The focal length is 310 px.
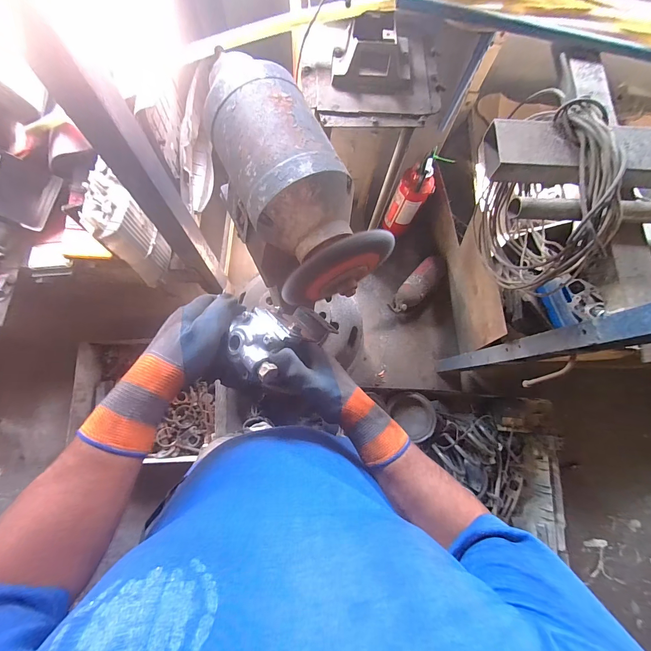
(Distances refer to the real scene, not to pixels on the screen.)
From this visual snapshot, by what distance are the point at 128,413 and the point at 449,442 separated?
116.3cm

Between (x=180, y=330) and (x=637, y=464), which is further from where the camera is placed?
(x=637, y=464)

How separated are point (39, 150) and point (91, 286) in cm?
46.4

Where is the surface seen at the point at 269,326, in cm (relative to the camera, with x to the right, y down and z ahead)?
(-6.3, 0.1, 35.5)

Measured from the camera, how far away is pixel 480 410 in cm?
127.2

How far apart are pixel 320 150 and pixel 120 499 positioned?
386mm

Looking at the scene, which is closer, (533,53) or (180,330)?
(180,330)

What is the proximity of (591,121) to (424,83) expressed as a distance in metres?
0.379

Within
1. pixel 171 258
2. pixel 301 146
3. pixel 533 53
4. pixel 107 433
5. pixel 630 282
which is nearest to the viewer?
pixel 107 433

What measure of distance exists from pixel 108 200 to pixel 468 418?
1430mm

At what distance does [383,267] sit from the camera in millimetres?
1517

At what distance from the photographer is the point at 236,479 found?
0.287 m

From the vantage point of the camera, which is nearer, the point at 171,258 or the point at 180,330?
the point at 180,330

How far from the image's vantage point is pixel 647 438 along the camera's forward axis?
128.2 centimetres

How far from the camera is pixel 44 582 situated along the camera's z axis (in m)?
0.243

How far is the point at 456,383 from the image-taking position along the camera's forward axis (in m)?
1.429

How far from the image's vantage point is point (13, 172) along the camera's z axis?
1.041 m

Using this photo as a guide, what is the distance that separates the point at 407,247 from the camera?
4.783 ft

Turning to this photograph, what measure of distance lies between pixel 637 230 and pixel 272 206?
696 mm

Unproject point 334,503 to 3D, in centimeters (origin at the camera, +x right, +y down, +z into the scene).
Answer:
(0.8, 15.3, 26.7)

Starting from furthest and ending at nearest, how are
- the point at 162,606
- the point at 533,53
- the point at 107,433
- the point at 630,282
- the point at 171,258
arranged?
the point at 533,53 > the point at 171,258 > the point at 630,282 > the point at 107,433 > the point at 162,606

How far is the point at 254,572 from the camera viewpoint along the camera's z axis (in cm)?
19.5

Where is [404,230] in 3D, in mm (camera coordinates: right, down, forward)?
(363, -436, 1429)
